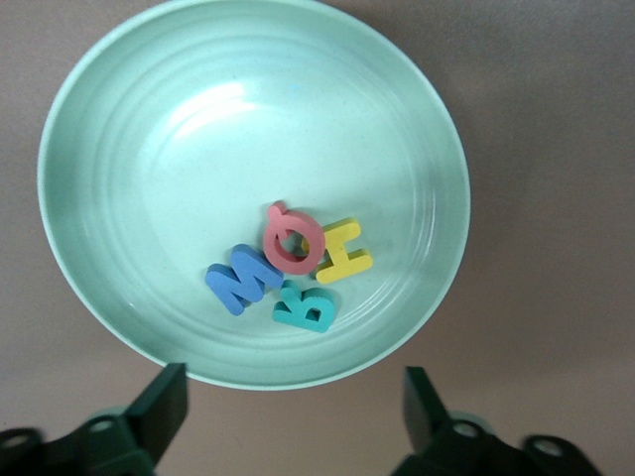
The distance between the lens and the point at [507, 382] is 26 cm.
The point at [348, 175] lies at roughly 19 cm from the camera.
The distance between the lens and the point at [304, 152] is 19 cm.
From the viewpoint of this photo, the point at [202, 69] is 17 cm away.
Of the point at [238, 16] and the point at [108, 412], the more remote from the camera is the point at [108, 412].
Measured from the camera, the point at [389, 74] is 16 cm away.
